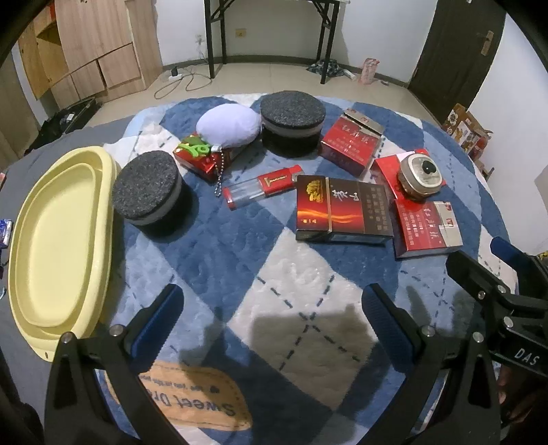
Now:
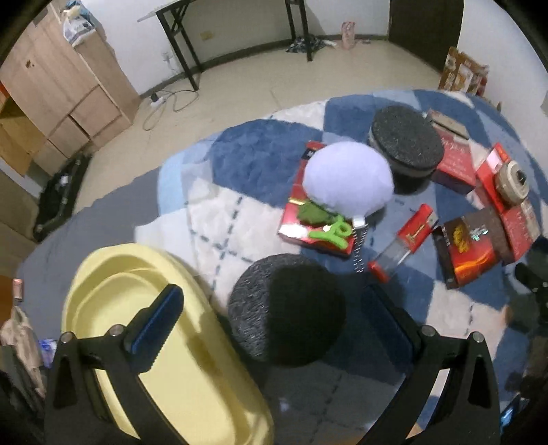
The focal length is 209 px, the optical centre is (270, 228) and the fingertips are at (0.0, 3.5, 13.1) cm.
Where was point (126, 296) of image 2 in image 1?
[76, 187]
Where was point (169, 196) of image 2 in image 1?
[132, 128]
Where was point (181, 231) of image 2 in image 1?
[127, 149]
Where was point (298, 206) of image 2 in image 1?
[189, 138]
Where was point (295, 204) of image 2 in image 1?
[189, 137]
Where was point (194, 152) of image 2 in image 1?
[161, 107]
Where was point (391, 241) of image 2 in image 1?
[250, 180]
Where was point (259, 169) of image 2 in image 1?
[190, 123]
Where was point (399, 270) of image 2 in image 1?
[250, 205]
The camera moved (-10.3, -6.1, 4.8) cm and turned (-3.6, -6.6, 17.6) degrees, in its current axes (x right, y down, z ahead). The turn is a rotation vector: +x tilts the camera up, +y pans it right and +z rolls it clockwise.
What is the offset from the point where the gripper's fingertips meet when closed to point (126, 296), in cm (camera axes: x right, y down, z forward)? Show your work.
In image 1: (76, 187)
Lens distortion: too large to triangulate
Depth by eye: about 16.5 cm
Right of the camera: about -14.4 cm
Down from the camera: about 6.9 cm
Offset = (right, down, depth) - fingertips = (-14.4, 6.9, 16.5) - (0.0, 3.5, 13.1) = (-14.4, 3.4, 3.4) cm
Between the fingers? no
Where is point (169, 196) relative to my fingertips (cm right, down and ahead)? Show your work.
In image 1: (132, 128)
Lens distortion: too large to triangulate
Depth by eye: about 19.3 cm
Right of the camera: about -10.3 cm
Down from the camera: about -3.3 cm
Offset = (right, down, depth) - fingertips = (-10.3, -3.3, 19.3) - (0.0, 3.5, 13.1) = (-10.3, -6.8, 6.2) cm
Between the fingers? no
